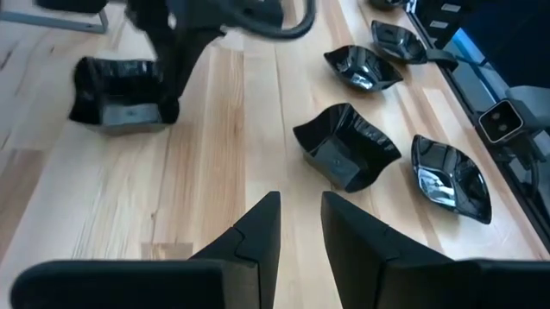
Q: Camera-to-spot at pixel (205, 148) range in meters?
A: 0.281 m
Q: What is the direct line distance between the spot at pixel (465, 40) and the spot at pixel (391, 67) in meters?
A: 2.435 m
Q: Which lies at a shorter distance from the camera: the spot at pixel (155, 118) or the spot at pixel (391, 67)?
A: The spot at pixel (155, 118)
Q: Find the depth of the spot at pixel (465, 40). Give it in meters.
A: 2.216 m
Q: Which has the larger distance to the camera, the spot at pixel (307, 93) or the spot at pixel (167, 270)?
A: The spot at pixel (307, 93)
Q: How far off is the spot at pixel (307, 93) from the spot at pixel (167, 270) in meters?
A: 0.336 m
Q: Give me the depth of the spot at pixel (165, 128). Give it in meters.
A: 0.283 m
